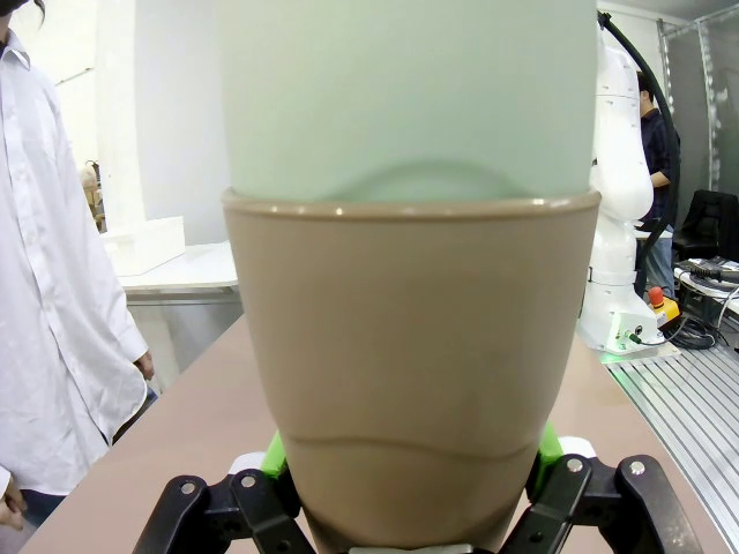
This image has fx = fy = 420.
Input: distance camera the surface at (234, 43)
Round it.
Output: 6cm.
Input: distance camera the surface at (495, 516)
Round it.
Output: 9cm.
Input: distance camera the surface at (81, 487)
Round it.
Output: 32cm.
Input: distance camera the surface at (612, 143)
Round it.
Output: 69cm.
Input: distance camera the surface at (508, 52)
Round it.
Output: 5cm.
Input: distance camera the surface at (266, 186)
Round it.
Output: 6cm.
